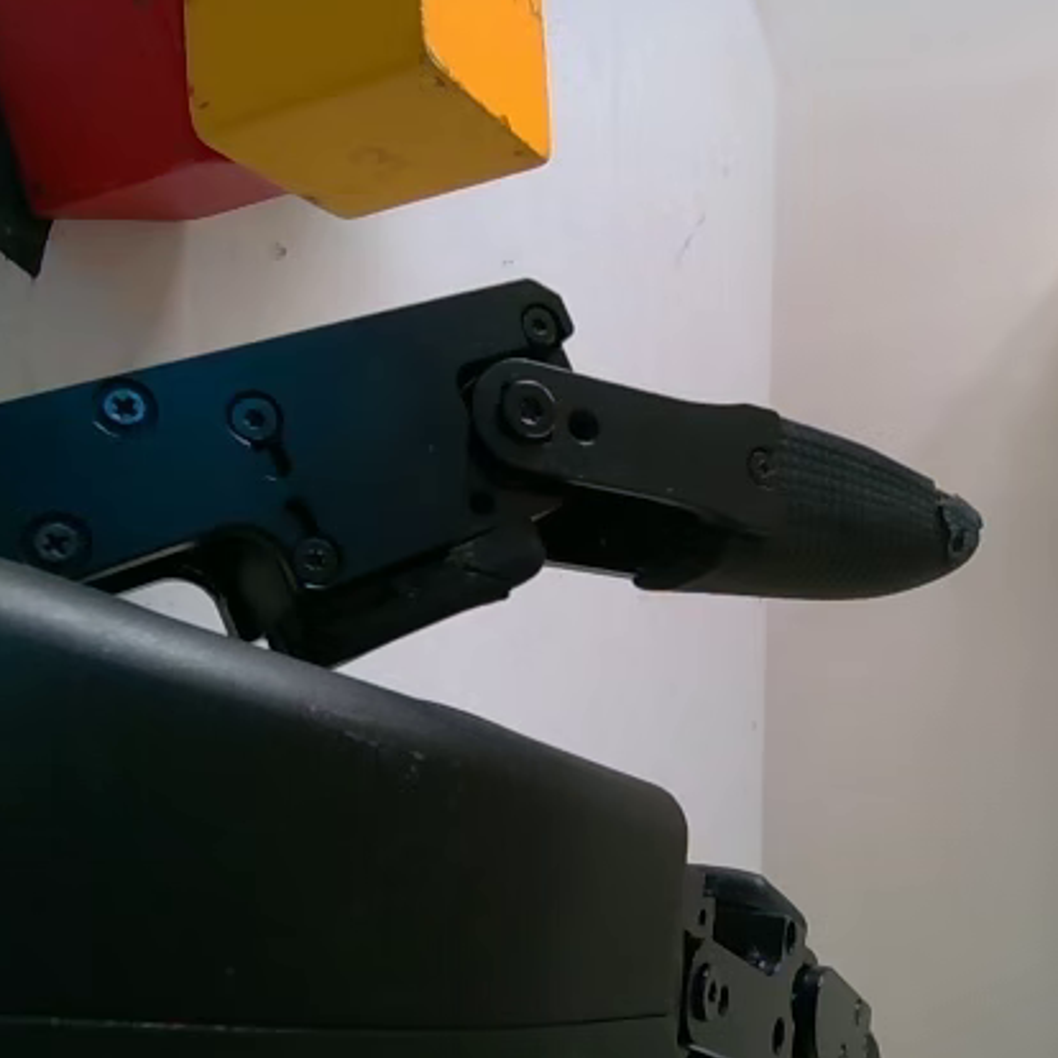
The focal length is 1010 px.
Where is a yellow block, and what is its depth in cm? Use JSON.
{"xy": [369, 67], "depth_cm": 15.8}
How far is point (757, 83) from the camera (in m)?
0.784
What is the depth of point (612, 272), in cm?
47.3
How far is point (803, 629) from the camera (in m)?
0.675
